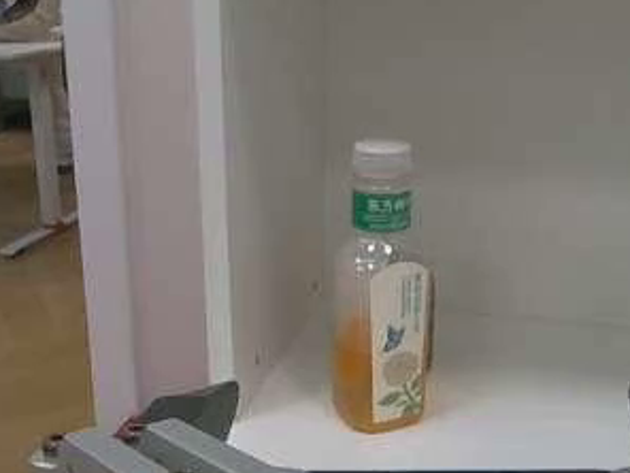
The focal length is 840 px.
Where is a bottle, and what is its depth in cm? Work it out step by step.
Pixel: (382, 284)
Opposite edges: (379, 431), (386, 142)
Size in pixels = sqrt((386 - 379)**2 + (431 - 142)**2) = 289 px
True size ~ 20.5 cm
Distance = focal length * true size / size in pixels = 840 * 20.5 / 289 = 59.6 cm
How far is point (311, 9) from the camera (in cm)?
71.1
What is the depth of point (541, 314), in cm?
78.8
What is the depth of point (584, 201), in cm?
75.1
